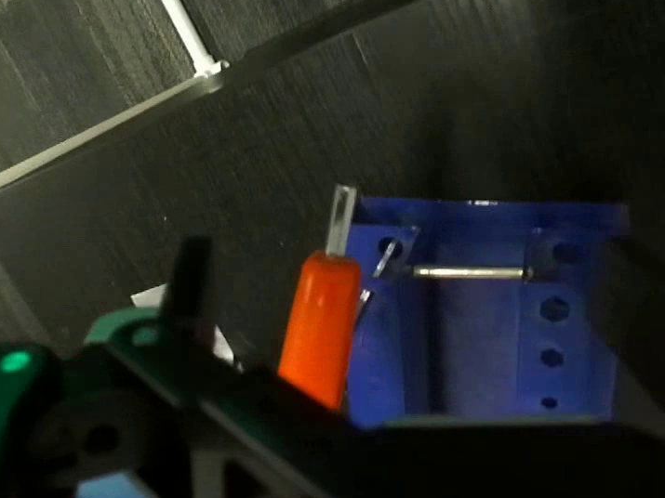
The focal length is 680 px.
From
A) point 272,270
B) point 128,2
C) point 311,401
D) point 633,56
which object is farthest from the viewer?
point 128,2

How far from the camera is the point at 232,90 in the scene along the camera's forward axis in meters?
0.351

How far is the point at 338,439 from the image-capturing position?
0.084 metres

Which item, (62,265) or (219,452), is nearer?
(219,452)

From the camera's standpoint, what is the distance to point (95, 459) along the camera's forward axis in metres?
0.111

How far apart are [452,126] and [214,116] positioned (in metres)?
0.128

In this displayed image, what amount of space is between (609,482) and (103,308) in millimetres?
407

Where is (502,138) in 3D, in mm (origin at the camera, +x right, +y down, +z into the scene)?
(75, -49, 308)

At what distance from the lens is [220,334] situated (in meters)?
0.420

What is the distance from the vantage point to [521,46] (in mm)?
288

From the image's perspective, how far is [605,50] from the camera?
278 millimetres

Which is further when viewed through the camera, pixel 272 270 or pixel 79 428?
pixel 272 270

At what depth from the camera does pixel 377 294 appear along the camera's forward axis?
0.289 meters

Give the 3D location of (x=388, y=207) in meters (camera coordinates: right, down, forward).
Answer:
(0.027, -0.020, 0.333)

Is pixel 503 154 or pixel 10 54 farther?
pixel 10 54

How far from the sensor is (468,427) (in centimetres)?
9.8

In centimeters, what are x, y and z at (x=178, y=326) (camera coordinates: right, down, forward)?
(-2.7, 1.3, 11.6)

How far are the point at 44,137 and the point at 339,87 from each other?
1.471 m

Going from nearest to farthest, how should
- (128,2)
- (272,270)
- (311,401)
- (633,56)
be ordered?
1. (311,401)
2. (633,56)
3. (272,270)
4. (128,2)

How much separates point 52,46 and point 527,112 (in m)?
1.443

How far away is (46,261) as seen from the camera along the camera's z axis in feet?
1.472

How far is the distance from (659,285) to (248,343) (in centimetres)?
30.4

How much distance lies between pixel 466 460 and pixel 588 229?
0.221 m
